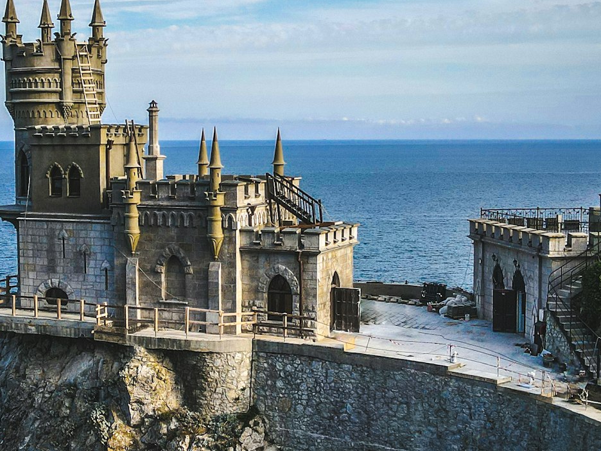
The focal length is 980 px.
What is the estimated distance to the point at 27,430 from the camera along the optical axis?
3633cm

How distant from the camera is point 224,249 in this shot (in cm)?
3720

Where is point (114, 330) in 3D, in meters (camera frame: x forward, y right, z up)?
(36.28, -6.96, -3.95)

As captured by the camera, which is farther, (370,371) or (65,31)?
(65,31)

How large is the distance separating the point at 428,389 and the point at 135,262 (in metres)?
12.4

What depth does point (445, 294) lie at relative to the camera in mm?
46427

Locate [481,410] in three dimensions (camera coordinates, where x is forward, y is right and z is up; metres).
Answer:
(31.46, 5.52, -5.72)

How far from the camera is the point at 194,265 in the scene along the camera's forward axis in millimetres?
37523

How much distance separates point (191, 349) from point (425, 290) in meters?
14.1

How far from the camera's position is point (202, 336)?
118ft

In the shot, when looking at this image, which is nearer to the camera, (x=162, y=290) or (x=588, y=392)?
(x=588, y=392)

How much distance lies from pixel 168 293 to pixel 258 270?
370 centimetres

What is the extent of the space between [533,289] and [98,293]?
659 inches

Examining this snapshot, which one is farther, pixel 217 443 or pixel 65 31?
pixel 65 31

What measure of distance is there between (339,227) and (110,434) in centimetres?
1200

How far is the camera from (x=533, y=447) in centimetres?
3018

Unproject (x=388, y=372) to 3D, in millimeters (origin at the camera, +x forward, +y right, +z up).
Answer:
(33379, 2853, -4873)

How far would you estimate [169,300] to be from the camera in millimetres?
37909

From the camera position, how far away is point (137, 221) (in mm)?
37525

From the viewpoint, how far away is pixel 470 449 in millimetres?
31570

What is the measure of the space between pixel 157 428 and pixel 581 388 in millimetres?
14030
